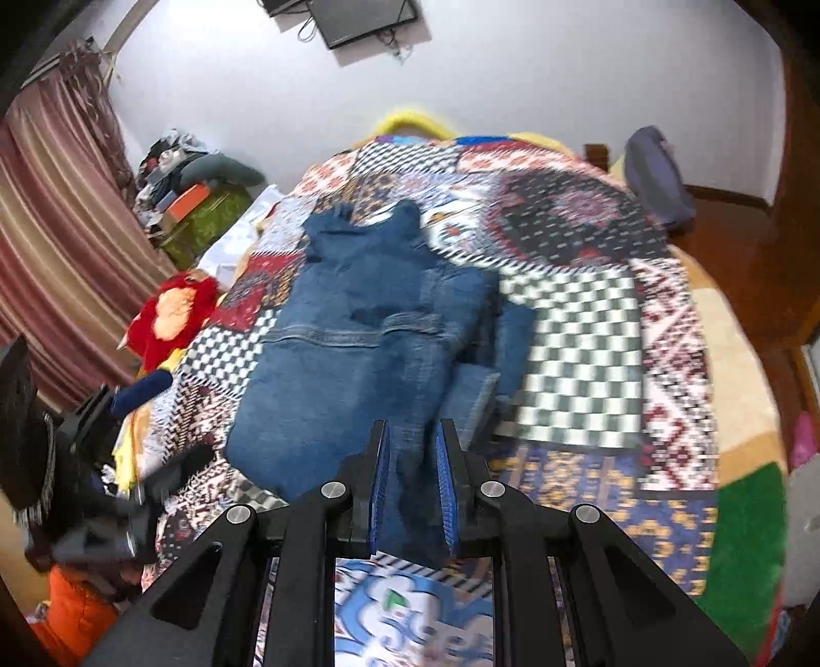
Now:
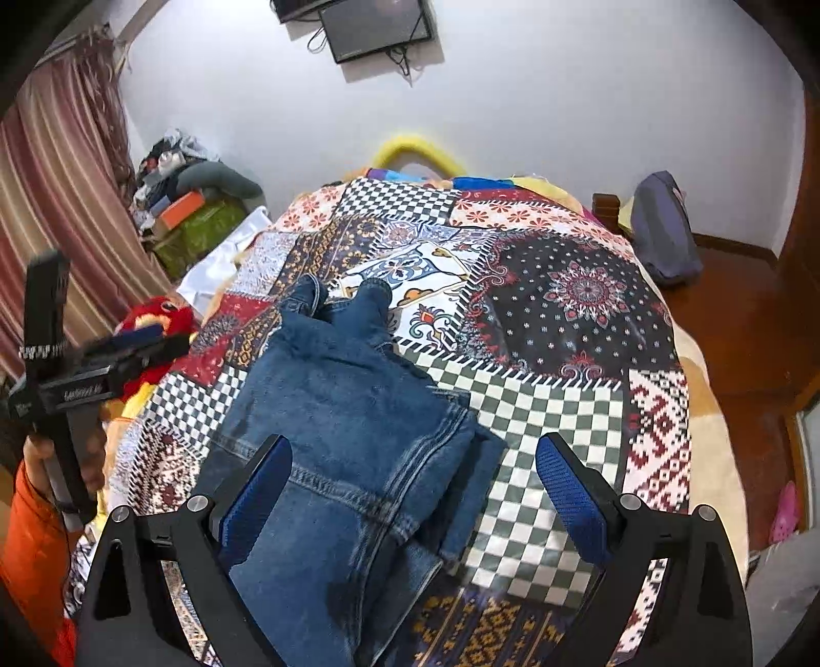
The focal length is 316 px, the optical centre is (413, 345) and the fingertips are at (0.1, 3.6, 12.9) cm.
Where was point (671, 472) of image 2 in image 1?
[684, 327]
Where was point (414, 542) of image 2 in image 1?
[465, 363]
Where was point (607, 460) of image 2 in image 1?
[626, 320]
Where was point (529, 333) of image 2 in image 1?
[541, 238]
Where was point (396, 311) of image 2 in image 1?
[426, 229]
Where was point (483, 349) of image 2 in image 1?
[505, 250]
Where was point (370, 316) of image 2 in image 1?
[407, 225]
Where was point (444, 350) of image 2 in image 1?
[472, 254]
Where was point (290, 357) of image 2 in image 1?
[331, 269]
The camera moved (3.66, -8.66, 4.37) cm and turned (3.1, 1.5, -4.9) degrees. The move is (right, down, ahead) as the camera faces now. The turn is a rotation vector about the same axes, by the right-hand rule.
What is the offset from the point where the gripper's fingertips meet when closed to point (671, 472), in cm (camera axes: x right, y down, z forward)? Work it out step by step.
Same point in image 1: (684, 327)
Lens distortion: too large to triangulate
Depth ≈ 17.8 cm
Right of the camera ≈ 21.1 cm
Down from the camera ≈ 10.4 cm
Offset = (right, down, depth) − fingertips = (21.1, 10.4, 17.8) − (0.1, 3.6, 12.9) = (21.0, 6.8, 4.9) cm
Between the fingers? no
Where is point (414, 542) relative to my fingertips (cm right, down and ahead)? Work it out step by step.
Same point in image 1: (465, 363)
Lens distortion: too large to triangulate
Depth ≈ 17.3 cm
Right of the camera ≈ 0.0 cm
Down from the camera ≈ 12.5 cm
Offset = (right, down, depth) − fingertips = (0.0, 12.5, 17.3) − (0.1, 3.6, 12.9) = (-0.1, 8.9, 4.4) cm
Between the fingers? no
